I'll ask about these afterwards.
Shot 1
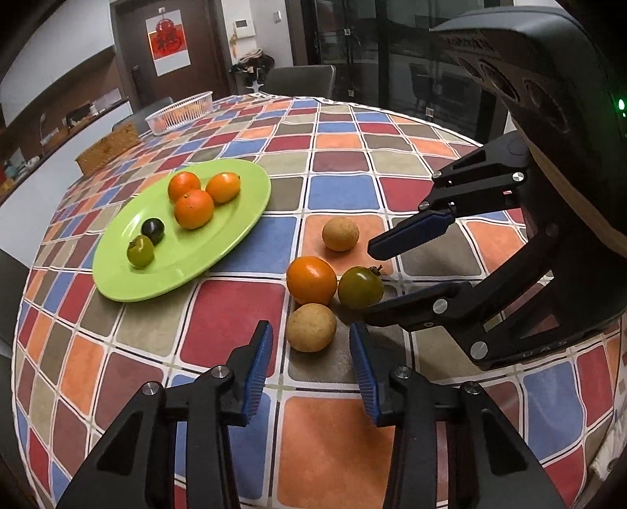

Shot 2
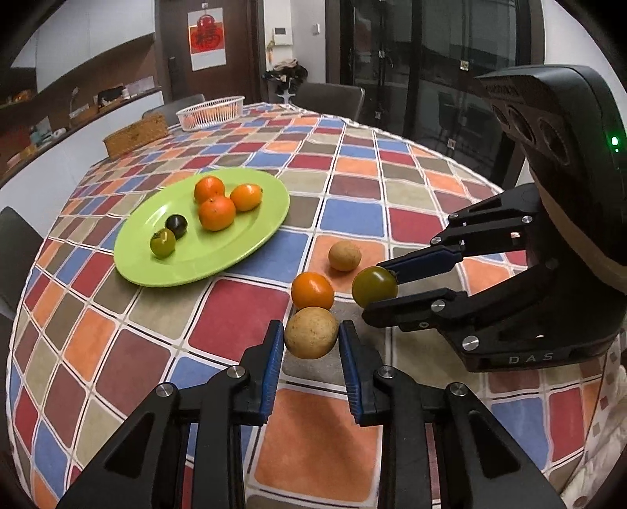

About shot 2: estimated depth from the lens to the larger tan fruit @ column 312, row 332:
5 inches
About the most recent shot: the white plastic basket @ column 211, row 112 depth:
26 inches
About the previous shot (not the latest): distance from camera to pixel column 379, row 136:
13 inches
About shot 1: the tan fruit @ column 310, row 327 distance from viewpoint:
5 inches
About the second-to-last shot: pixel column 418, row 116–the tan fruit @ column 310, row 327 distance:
59 inches
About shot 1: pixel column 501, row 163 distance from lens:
4 inches
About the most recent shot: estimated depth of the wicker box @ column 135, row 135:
24 inches
